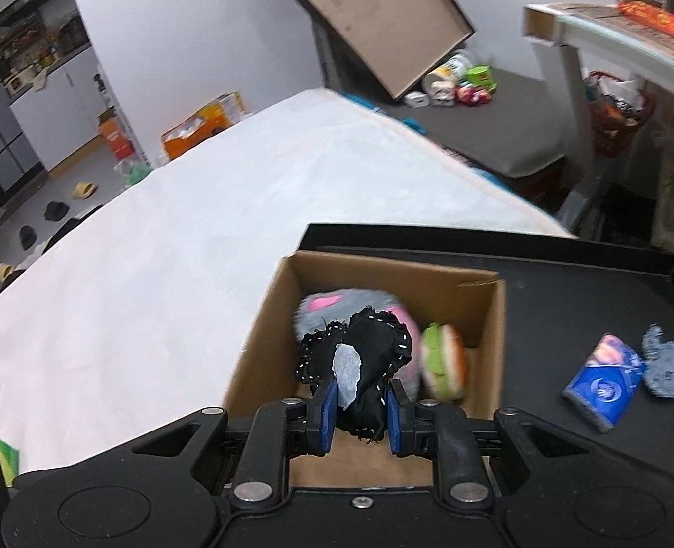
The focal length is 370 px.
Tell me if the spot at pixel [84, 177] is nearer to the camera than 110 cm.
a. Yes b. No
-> b. No
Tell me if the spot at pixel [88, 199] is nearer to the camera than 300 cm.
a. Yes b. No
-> a. Yes
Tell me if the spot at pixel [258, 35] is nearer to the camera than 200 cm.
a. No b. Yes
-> b. Yes
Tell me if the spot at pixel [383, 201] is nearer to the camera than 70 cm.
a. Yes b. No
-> a. Yes
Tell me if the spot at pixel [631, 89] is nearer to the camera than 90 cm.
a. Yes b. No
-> a. Yes
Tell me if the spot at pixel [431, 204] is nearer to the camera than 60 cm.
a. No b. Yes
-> b. Yes
